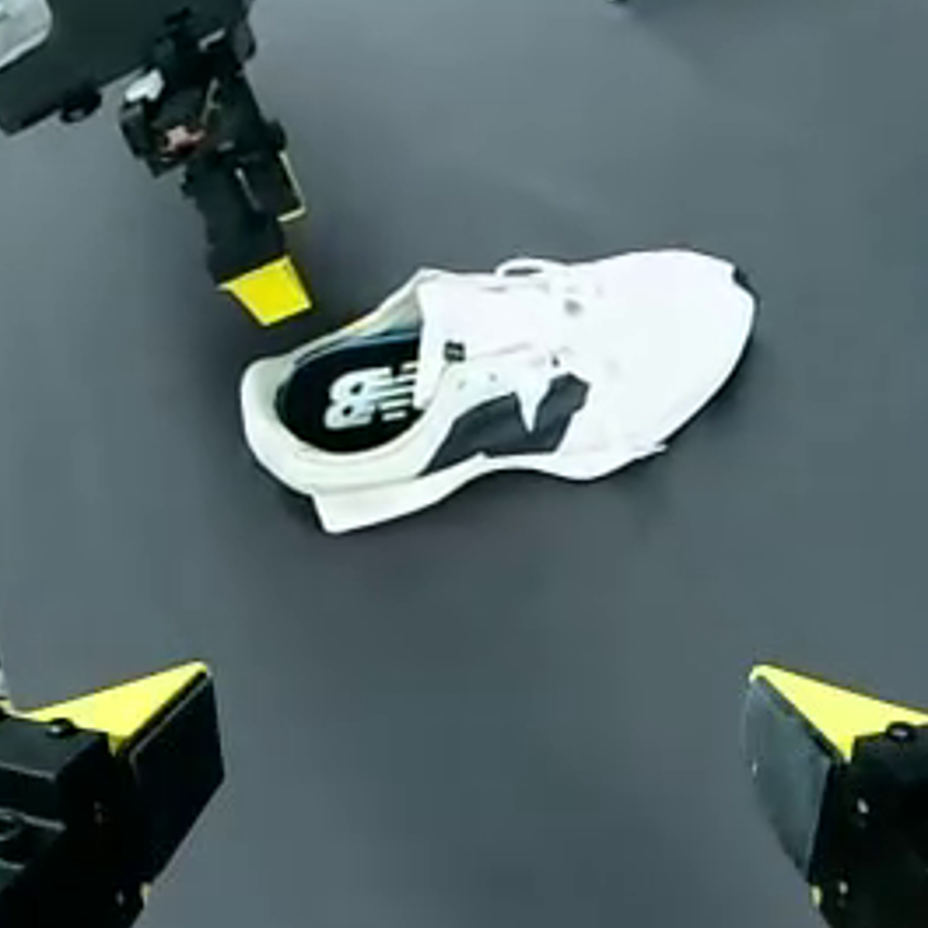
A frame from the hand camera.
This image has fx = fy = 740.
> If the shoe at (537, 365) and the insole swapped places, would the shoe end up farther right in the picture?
no
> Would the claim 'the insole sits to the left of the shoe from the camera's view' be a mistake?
no
